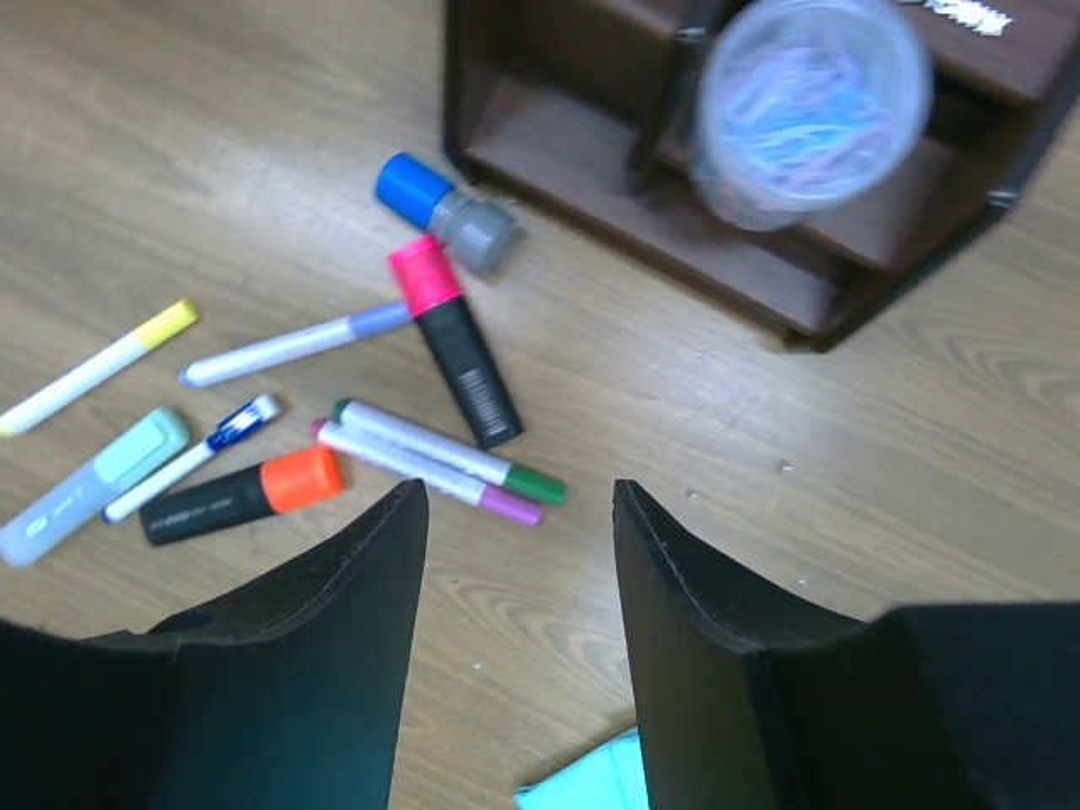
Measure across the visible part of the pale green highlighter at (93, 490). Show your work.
Physical size: about 2.3 cm
Opposite edges: (77, 469), (105, 505)
Size in the image = sqrt((105 - 77)^2 + (505 - 469)^2) = 46 px
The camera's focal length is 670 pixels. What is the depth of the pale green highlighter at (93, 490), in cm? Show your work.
Distance = focal length * physical size / size in the image = 670 * 2.3 / 46 = 33.5 cm
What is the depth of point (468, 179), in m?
0.315
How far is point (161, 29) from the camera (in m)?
0.334
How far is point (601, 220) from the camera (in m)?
0.282
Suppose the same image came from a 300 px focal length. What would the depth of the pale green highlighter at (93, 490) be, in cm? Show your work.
Distance = focal length * physical size / size in the image = 300 * 2.3 / 46 = 15.0 cm
